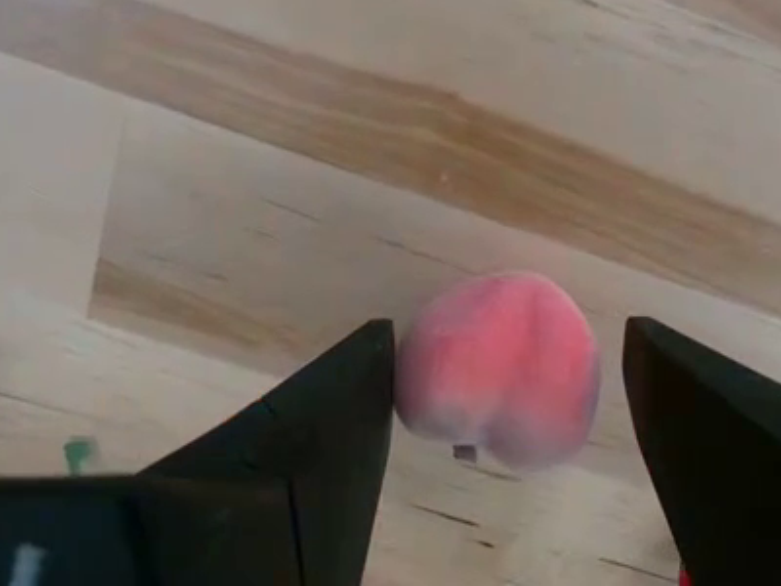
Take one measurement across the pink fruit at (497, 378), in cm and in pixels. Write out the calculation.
Physical size: about 3.0 cm
Edge pixels: (497, 276), (497, 456)
Size in pixels = 456 - 276 = 180 px
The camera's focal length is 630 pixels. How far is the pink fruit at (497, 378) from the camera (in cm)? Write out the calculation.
Distance = focal length * physical size / size in pixels = 630 * 3.0 / 180 = 10.5 cm
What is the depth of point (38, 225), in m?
0.115
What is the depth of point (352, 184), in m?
0.113
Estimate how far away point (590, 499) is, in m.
0.135
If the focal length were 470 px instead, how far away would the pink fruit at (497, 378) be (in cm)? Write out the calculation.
Distance = focal length * physical size / size in pixels = 470 * 3.0 / 180 = 7.8 cm
